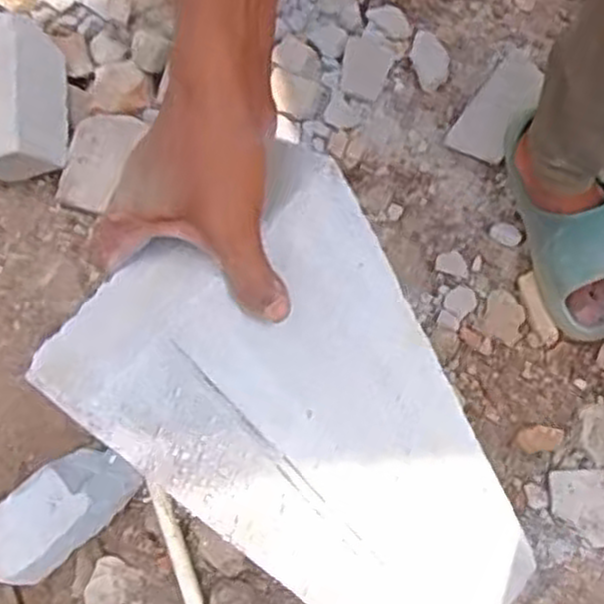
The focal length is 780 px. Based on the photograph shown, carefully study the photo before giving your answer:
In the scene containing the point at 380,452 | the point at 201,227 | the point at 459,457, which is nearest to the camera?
the point at 201,227

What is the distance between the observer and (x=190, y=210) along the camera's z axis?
1.371 ft

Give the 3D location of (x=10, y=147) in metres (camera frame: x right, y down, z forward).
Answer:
(-0.333, -0.173, 1.007)

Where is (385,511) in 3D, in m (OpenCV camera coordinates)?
(0.066, 0.165, 0.598)

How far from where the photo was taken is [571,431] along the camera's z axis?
35.26 inches

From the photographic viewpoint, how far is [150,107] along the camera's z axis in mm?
1094

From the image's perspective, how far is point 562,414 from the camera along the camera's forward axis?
90.4 centimetres

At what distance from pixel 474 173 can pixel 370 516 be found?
578mm

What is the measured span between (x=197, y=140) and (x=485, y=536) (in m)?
0.504

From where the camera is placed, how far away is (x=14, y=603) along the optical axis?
96.2cm

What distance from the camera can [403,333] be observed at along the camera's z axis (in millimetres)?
540

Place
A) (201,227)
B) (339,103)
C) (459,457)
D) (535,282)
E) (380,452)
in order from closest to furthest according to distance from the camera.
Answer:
1. (201,227)
2. (380,452)
3. (459,457)
4. (535,282)
5. (339,103)

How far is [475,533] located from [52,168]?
0.695 metres

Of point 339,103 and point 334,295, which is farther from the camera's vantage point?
point 339,103

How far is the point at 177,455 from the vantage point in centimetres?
44.1

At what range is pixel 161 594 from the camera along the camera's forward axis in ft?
3.052

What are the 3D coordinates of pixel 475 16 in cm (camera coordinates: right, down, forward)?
(23.8, -37.8, 110.0)

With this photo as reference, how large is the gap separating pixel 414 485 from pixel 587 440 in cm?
37.4

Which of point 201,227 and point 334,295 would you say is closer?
point 201,227

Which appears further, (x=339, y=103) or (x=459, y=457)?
(x=339, y=103)

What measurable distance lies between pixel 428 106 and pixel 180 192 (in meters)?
0.714

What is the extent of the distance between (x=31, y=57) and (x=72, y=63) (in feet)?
0.254

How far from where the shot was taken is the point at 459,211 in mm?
1008
